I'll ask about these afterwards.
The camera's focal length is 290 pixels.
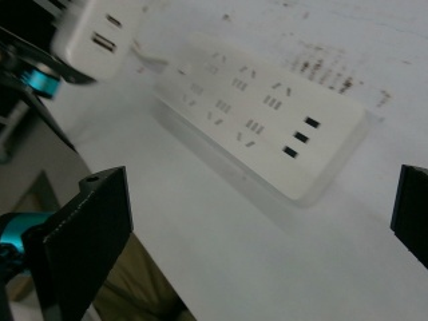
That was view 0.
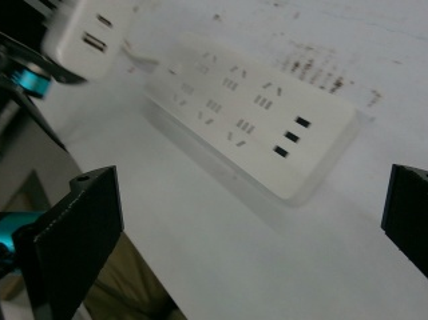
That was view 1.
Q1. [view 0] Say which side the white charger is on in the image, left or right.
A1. left

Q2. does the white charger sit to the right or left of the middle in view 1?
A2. left

